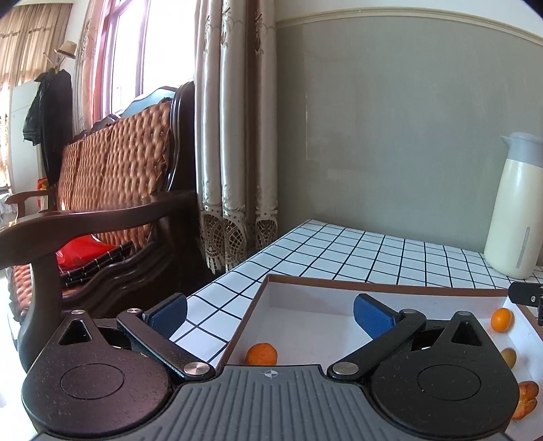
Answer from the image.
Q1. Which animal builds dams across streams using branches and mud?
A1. The beaver

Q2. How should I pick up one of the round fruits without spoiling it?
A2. Grip it gently around its sides

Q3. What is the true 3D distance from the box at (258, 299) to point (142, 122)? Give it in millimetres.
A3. approximately 775 mm

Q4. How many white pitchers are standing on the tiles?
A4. There is one white pitcher.

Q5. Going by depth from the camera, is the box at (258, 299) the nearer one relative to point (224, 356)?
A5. no

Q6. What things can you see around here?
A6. Wooden sofa, curtain, tiled counter, white bin, fruits, pitcher, black gripper

